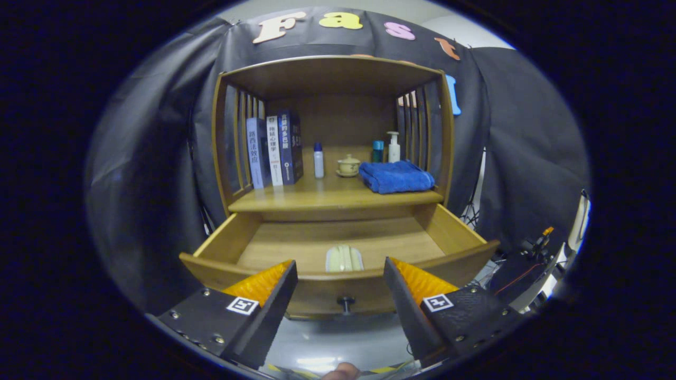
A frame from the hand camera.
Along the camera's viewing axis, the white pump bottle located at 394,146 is 0.595 m out.
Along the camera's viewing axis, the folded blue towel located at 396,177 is 0.409 m out.
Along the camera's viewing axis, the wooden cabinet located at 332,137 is 0.647 m out.
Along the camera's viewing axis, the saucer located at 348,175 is 0.591 m out.
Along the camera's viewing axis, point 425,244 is 0.390 m out.
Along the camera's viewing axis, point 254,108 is 0.464 m out.
